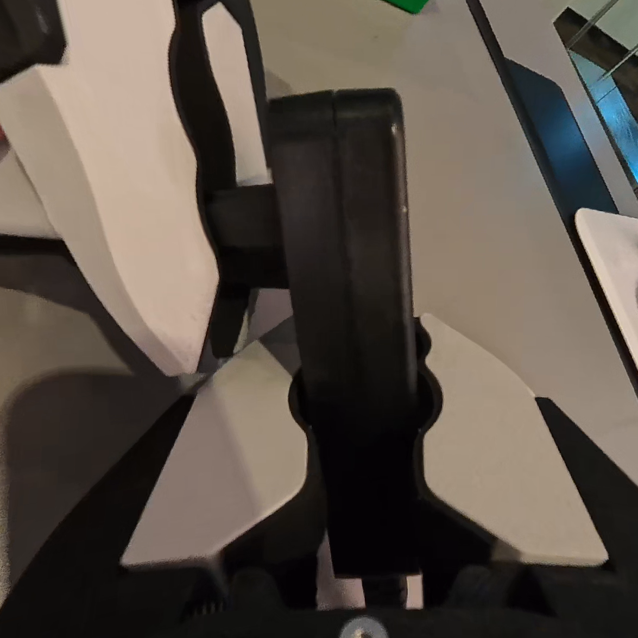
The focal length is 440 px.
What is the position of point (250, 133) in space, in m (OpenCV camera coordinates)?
(-0.017, -0.051, 0.127)

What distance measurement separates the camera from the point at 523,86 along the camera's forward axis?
1.324 feet

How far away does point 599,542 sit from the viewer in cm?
5.9

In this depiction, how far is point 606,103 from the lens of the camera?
284.0 centimetres

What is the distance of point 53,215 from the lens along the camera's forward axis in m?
0.081

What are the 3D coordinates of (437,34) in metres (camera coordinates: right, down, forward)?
(0.101, -0.230, 0.358)

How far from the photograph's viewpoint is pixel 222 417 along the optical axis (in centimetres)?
9.1

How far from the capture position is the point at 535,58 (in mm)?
444

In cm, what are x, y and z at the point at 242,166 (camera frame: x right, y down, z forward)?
(-1.8, -3.9, 11.9)

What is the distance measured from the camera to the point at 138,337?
91 mm

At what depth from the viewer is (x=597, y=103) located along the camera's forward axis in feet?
9.005

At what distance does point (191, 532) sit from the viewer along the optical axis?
0.068 meters
